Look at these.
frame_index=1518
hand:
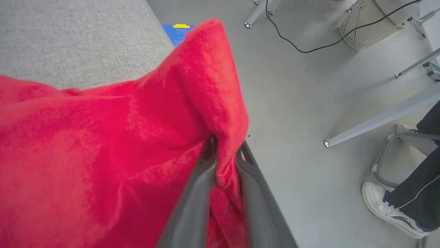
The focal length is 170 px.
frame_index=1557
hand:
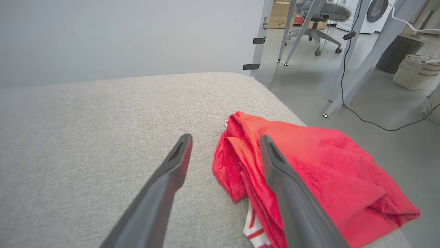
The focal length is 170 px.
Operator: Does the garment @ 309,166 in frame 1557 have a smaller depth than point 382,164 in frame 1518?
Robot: Yes.
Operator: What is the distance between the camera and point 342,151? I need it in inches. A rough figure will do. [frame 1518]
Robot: 28
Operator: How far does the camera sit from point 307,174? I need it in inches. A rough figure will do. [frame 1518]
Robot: 25
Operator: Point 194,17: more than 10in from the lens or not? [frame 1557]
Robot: Yes.
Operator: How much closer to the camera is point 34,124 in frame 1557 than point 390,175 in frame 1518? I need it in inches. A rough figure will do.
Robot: 22
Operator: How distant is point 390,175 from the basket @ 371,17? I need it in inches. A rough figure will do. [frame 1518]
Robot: 32
